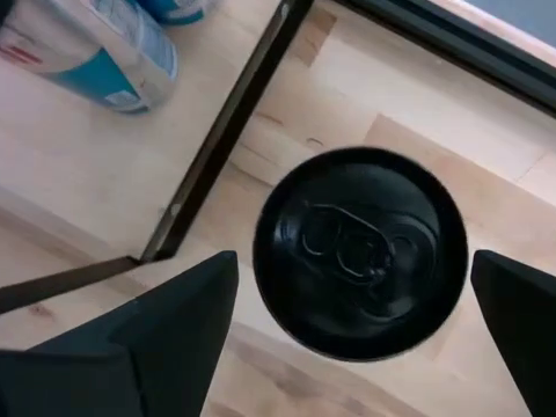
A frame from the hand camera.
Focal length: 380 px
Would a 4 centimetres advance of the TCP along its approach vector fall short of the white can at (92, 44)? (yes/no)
yes

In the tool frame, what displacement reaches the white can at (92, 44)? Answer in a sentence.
The hand-frame displacement from the fingertips to the white can at (92, 44) is 9.8 centimetres left, 6.2 centimetres up and 5.4 centimetres forward.

